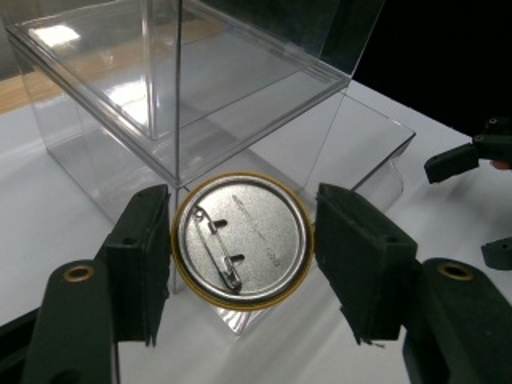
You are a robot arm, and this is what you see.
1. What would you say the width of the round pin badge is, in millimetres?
35
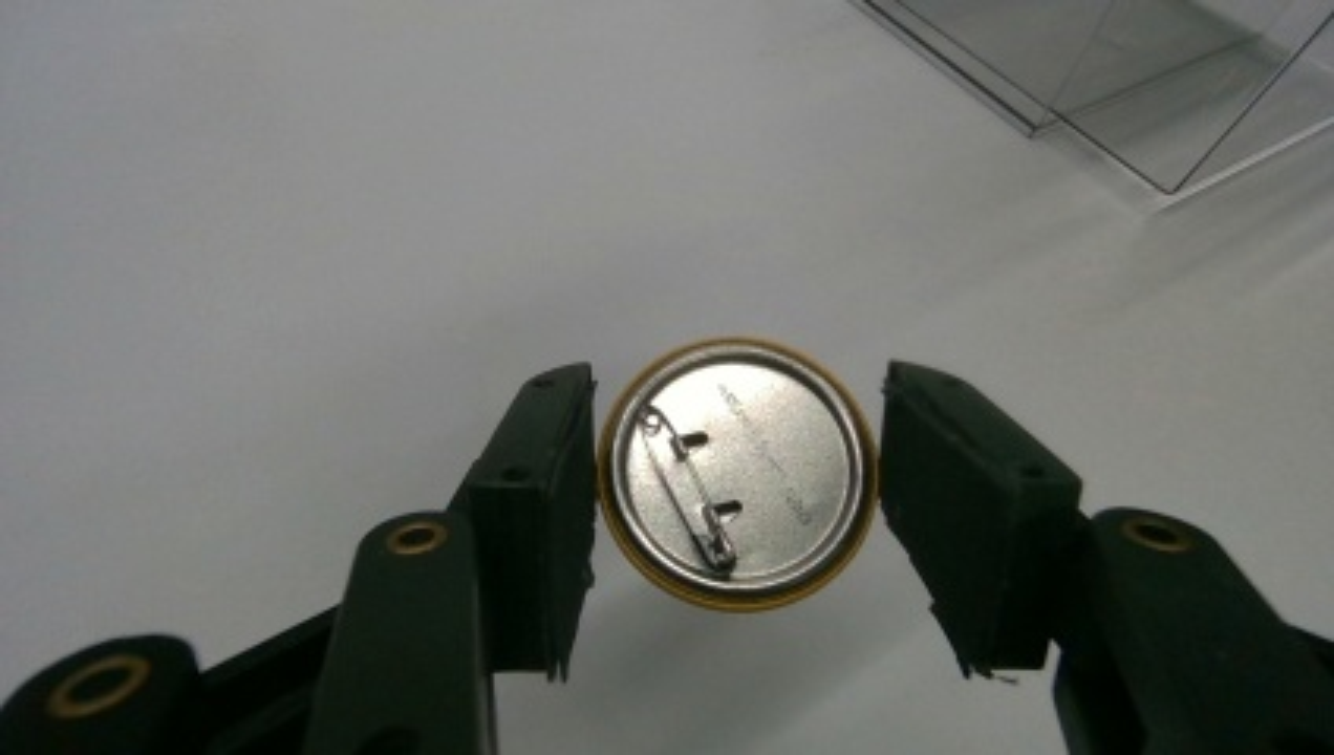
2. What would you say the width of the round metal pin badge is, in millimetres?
36
